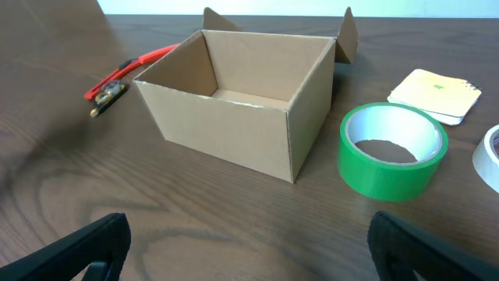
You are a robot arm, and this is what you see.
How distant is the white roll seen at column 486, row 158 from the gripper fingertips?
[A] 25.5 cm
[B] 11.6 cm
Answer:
[A] 25.5 cm
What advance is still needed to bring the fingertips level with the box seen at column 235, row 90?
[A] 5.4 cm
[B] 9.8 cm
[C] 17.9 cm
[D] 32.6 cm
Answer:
[D] 32.6 cm
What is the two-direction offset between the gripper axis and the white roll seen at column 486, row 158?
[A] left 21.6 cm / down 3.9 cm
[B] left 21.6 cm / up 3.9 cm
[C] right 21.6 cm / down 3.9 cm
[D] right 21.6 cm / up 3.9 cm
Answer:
[C] right 21.6 cm / down 3.9 cm
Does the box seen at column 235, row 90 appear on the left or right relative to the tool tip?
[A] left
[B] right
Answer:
[A] left
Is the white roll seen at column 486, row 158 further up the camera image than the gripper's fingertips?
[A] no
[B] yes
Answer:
[B] yes
